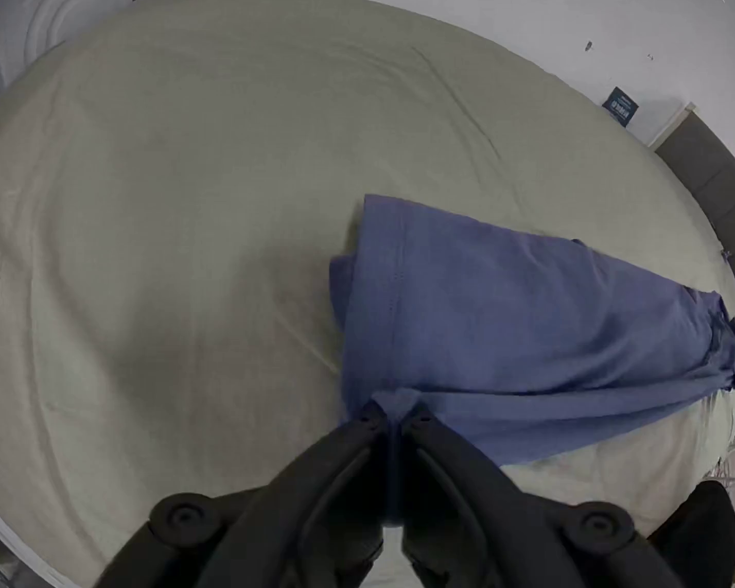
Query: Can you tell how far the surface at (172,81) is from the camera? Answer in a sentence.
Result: In camera coordinates, the surface at (172,81) has a depth of 18.3 centimetres.
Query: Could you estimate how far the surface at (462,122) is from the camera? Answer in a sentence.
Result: Relative to the camera, the surface at (462,122) sits at a depth of 24.1 centimetres.
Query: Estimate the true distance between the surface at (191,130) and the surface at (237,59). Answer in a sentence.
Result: The surface at (191,130) and the surface at (237,59) sit about 13.1 centimetres from each other.
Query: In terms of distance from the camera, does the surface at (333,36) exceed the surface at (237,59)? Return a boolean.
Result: true
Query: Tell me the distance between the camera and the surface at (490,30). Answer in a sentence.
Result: Seen from the camera, the surface at (490,30) lies at a depth of 62.1 centimetres.
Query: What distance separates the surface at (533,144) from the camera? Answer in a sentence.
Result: From the lens, the surface at (533,144) is about 26.7 centimetres away.
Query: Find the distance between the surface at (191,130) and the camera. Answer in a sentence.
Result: By my estimate, the surface at (191,130) is 16.4 centimetres from the camera.
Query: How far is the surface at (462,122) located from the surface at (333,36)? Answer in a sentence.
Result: The distance from the surface at (462,122) to the surface at (333,36) is 23.3 centimetres.
